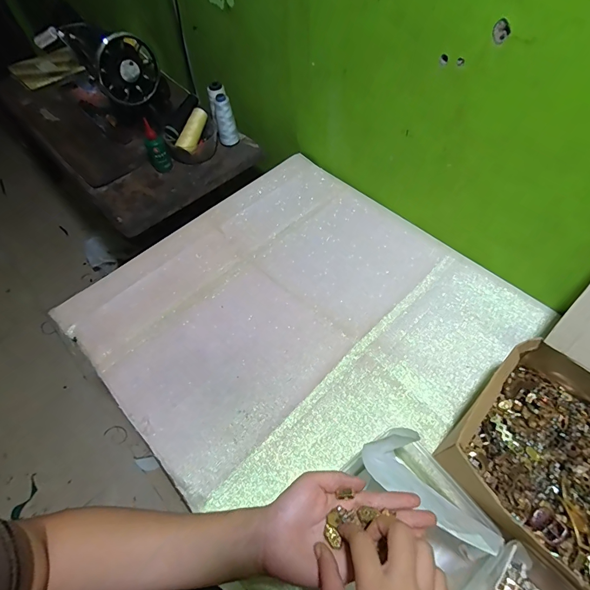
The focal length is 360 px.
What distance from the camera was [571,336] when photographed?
431 millimetres

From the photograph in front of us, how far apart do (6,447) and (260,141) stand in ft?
4.28

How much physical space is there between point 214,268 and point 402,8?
48.6 centimetres

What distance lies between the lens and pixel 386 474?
39.0 centimetres

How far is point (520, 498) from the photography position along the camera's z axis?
41.8 cm

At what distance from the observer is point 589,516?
40.2cm

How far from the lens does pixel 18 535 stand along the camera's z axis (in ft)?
0.87

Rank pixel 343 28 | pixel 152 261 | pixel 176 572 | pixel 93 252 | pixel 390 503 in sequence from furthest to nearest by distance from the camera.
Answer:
1. pixel 93 252
2. pixel 152 261
3. pixel 343 28
4. pixel 390 503
5. pixel 176 572

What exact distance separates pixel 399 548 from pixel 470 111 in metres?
0.53

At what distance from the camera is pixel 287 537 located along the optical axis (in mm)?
303

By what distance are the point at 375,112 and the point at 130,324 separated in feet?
1.85

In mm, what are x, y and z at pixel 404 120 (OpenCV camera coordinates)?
(178, -284, 579)

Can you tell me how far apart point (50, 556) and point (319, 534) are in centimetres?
22.0

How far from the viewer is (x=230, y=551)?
30.3 cm

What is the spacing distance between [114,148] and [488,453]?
3.201ft

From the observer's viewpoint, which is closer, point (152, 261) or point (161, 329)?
point (161, 329)

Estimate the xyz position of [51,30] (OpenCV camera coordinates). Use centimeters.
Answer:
(-55.3, -60.1, 80.8)

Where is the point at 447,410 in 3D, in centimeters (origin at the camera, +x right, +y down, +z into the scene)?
(21.7, 16.6, 50.8)

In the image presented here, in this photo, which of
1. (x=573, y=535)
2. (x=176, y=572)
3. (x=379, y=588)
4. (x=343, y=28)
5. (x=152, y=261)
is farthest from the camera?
(x=152, y=261)

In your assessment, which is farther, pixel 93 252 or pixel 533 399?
pixel 93 252

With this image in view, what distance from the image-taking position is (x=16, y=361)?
137.6cm

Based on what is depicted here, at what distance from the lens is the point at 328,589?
10.79 inches

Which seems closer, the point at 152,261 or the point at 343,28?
the point at 343,28
